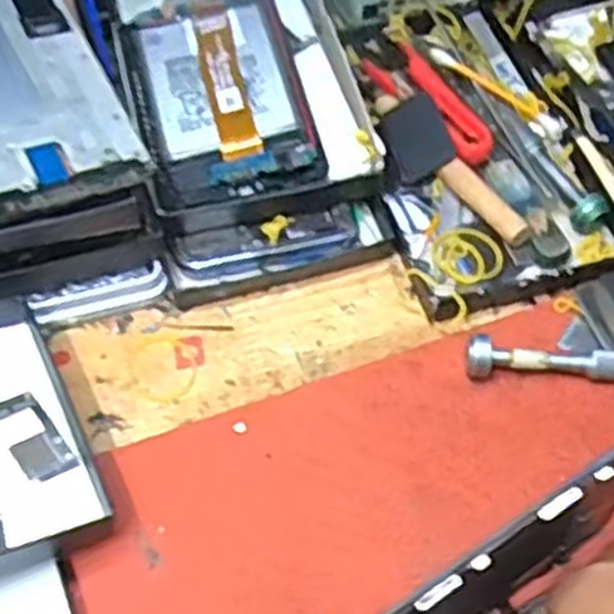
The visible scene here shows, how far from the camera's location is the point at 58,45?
1.284ft

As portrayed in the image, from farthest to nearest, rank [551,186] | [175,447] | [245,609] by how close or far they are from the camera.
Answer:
[551,186] → [175,447] → [245,609]

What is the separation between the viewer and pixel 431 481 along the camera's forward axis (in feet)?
1.137

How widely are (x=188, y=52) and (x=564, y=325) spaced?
20.5cm

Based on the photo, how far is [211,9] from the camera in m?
0.445

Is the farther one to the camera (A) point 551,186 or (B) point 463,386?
(A) point 551,186

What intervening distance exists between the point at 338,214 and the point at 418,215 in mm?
37

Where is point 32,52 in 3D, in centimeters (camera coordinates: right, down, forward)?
(-10.9, -10.1, 38.8)

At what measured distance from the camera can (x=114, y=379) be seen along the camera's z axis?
37.7 cm

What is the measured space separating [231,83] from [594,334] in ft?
0.623

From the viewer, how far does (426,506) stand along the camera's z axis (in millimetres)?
341

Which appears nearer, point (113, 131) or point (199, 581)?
point (199, 581)

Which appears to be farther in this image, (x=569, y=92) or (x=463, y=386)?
(x=569, y=92)

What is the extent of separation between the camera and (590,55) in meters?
0.483

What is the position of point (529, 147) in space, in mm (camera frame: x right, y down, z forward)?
(101, -72, 429)

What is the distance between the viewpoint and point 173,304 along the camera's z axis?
0.397 metres

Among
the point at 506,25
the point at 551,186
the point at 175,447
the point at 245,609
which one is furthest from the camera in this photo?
the point at 506,25

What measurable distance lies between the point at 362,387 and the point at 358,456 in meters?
0.031

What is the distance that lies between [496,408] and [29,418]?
177 millimetres

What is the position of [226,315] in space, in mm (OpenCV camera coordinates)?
(-33, 4, 395)

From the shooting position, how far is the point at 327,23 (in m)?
0.450

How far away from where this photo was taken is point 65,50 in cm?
39.0

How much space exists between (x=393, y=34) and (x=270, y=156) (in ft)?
0.395
